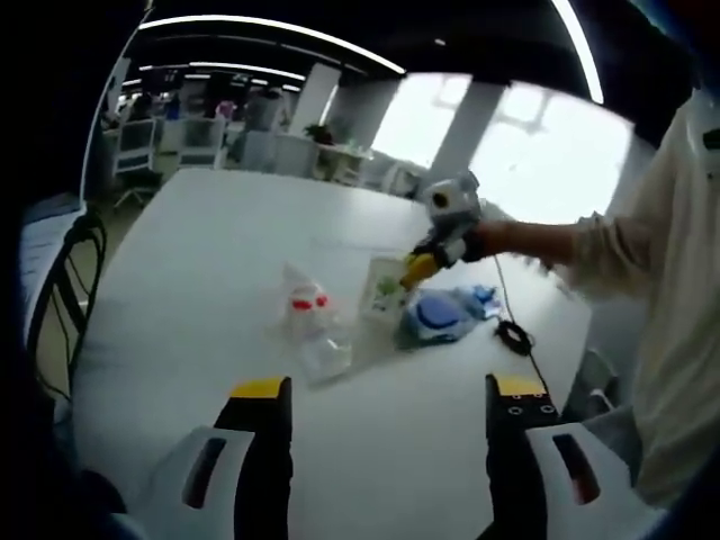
closest to cam between the spot at (425, 473) and the spot at (555, 164)?
For the spot at (425, 473) versus the spot at (555, 164), closer to the camera is the spot at (425, 473).

Quick one: the spot at (194, 224) or the spot at (512, 160), which is farther out from the camera?
Between the spot at (512, 160) and the spot at (194, 224), the object deeper in the scene is the spot at (512, 160).

Compared with the spot at (515, 178), is the spot at (416, 143) farther from the camera? Reply YES or NO.
YES

Depth reading at the spot at (507, 122)?
Measured from the camera, the spot at (507, 122) is 2.17 m away.

How far apart, point to point, are the spot at (507, 122) and the spot at (416, 143)?
The segment joining the spot at (507, 122) and the spot at (416, 143) has a length of 1.56 m.

